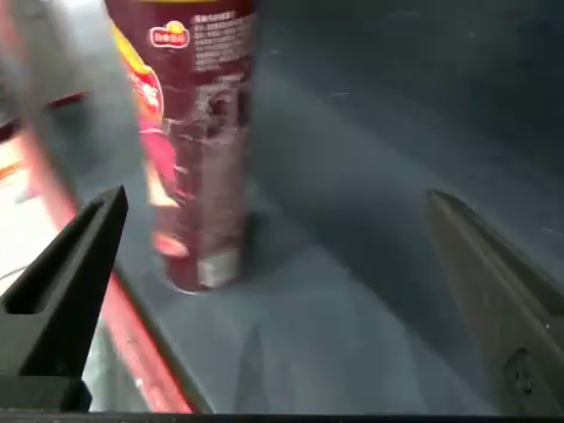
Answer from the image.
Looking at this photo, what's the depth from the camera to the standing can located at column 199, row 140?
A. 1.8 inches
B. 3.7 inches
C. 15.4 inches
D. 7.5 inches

D

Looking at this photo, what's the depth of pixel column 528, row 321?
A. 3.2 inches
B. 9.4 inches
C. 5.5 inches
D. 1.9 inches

A

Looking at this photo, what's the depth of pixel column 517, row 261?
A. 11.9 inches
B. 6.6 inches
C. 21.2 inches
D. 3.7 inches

D

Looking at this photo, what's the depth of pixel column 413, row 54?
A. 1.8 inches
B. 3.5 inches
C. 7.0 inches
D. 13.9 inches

D

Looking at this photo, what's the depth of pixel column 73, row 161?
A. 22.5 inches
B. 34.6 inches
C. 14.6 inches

C

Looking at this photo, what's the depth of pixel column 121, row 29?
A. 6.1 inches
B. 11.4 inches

A

